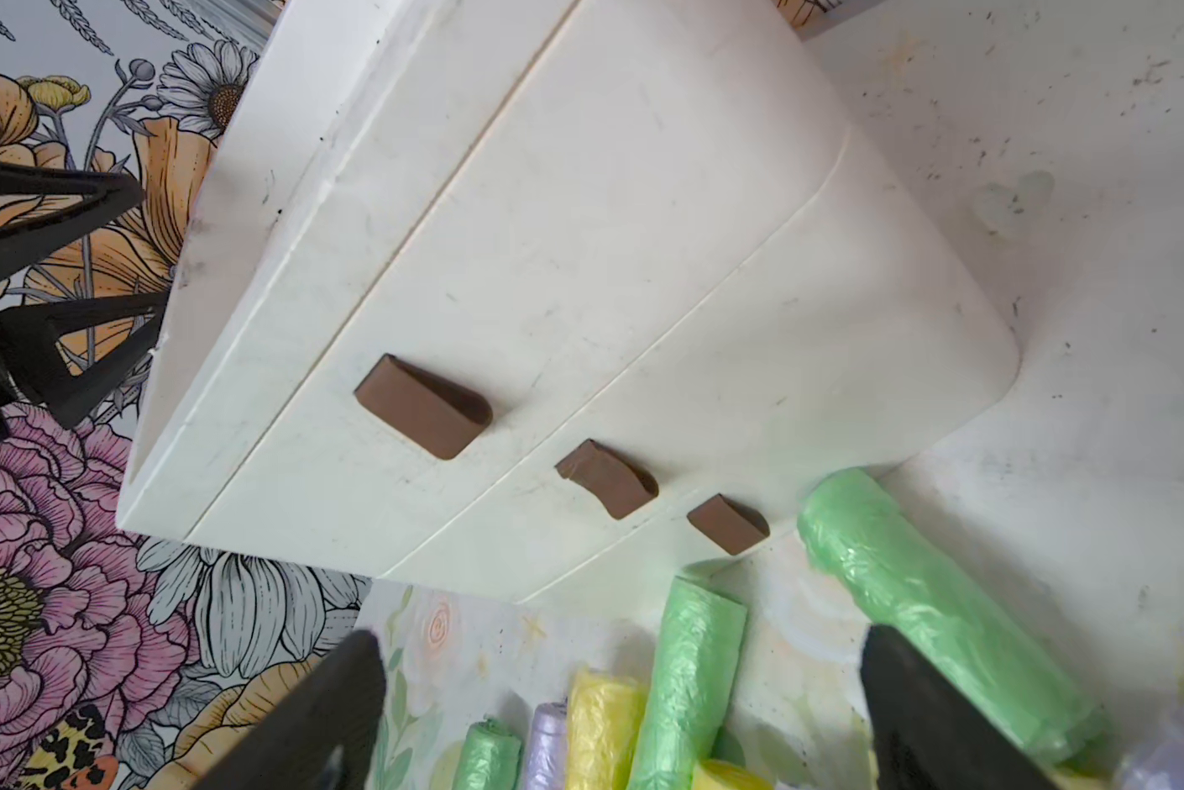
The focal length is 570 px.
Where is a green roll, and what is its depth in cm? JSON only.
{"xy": [688, 676], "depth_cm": 26.2}
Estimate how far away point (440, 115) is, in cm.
11.8
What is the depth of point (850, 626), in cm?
24.7
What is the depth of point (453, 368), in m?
0.17
